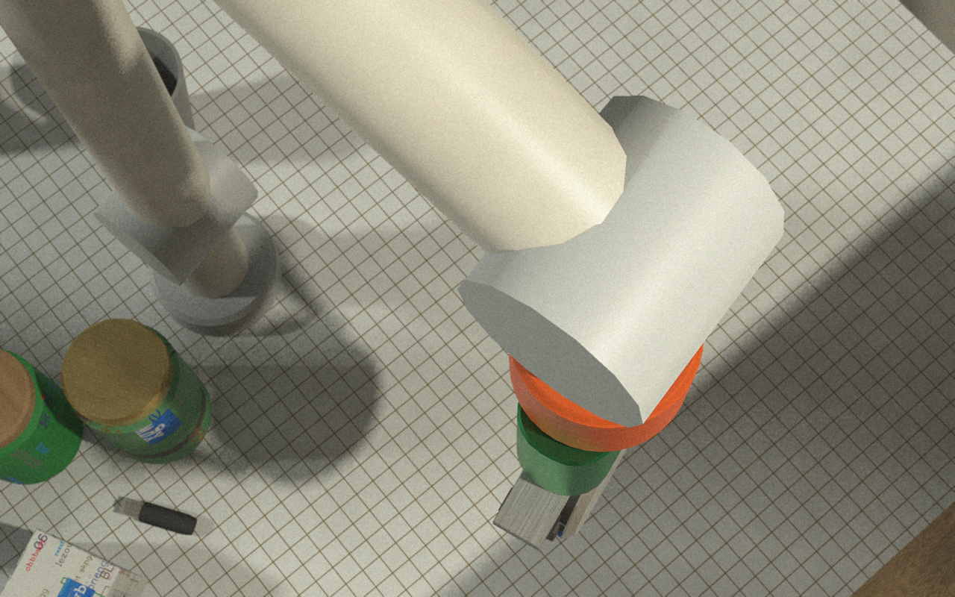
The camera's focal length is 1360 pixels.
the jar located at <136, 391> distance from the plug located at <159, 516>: 14 cm
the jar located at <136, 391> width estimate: 7 cm
